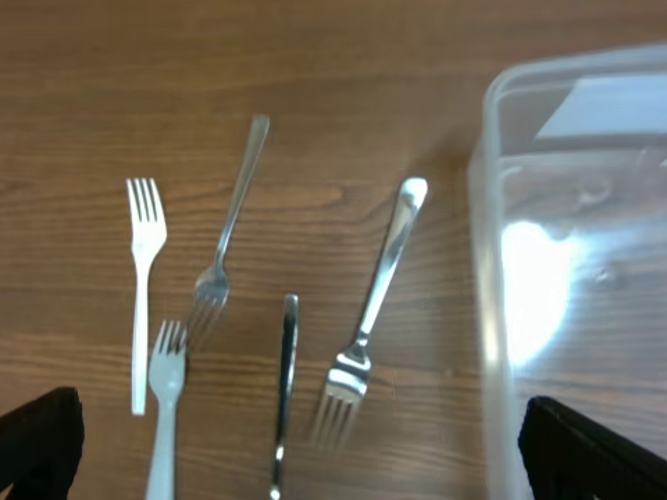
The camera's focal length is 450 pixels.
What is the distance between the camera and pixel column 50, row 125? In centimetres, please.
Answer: Estimated at 35.5 centimetres.
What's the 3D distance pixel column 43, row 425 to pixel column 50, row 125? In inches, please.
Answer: It's about 14.1 inches.
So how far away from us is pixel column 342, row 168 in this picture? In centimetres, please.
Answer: 32.9 centimetres from the camera.
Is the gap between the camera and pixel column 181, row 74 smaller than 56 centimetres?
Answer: Yes.
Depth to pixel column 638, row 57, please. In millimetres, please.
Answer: Estimated at 224 millimetres.
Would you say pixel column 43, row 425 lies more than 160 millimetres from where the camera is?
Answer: No.
